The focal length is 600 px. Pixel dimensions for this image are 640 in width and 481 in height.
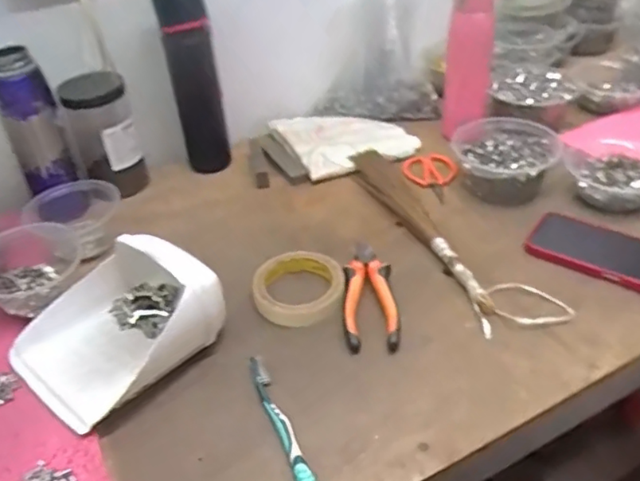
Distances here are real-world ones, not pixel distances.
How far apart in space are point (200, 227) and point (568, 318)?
1.456 ft

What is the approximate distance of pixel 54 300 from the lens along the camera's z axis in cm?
62.6

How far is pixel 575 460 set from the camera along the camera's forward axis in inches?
48.34

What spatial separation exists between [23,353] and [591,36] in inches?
39.63

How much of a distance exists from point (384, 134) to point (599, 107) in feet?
1.124

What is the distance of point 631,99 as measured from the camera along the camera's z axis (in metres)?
0.912

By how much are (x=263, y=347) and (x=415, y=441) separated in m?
0.170

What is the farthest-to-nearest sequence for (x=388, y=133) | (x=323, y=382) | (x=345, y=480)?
(x=388, y=133), (x=323, y=382), (x=345, y=480)

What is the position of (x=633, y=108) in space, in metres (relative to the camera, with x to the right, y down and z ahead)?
(0.476, -0.200, 0.916)

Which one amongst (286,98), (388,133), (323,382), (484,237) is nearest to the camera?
(323,382)

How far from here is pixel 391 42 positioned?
95.6 centimetres

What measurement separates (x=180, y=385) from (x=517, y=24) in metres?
0.812

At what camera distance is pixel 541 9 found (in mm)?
1032

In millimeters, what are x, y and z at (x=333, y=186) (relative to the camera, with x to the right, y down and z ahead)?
(18, -72, 808)

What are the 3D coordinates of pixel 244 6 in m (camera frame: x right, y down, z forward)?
(-0.103, -0.321, 0.827)

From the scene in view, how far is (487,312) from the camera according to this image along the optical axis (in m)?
0.614

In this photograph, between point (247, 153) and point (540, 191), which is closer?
point (540, 191)

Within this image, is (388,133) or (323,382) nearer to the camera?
(323,382)

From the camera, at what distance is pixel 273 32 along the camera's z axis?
89.3 cm

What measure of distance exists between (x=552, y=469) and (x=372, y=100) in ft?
2.703

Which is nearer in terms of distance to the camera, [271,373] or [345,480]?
[345,480]

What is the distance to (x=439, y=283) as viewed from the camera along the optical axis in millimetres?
660

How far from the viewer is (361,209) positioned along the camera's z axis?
0.750 m
